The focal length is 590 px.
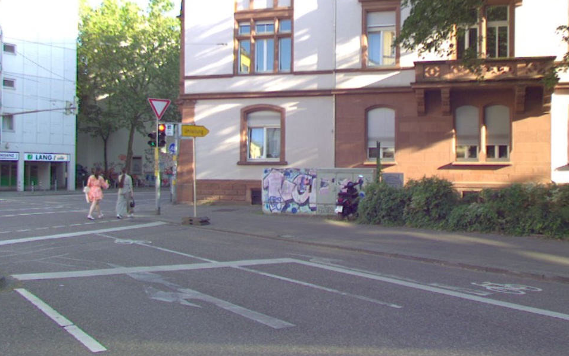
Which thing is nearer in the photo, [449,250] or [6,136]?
[449,250]

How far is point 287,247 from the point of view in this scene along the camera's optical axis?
43.9ft

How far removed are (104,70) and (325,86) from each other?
157 feet

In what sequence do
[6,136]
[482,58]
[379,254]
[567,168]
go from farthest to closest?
1. [6,136]
2. [567,168]
3. [482,58]
4. [379,254]

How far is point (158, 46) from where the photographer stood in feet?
188

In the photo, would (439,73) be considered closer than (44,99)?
Yes

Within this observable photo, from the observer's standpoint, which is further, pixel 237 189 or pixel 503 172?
pixel 237 189

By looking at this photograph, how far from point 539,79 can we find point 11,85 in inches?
1676

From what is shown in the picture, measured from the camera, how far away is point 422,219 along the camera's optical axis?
636 inches

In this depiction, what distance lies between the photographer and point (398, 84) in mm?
24053

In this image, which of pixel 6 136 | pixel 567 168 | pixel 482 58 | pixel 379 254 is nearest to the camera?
pixel 379 254

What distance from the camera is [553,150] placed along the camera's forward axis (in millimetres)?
22431

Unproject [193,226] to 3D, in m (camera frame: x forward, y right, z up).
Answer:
(18.01, -2.72, -1.42)

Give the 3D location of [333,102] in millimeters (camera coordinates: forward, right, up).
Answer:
(24908, 2084, 3097)

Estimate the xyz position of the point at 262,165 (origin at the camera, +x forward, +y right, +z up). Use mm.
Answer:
(25795, -917, 546)

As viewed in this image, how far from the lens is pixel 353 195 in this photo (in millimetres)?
17643

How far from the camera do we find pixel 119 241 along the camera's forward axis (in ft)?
44.6

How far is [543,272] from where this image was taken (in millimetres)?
9491

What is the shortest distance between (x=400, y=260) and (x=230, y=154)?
624 inches

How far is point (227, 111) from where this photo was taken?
26407 millimetres

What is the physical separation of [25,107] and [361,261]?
150ft

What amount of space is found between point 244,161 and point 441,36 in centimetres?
1056

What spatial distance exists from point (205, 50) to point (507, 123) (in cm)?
1334
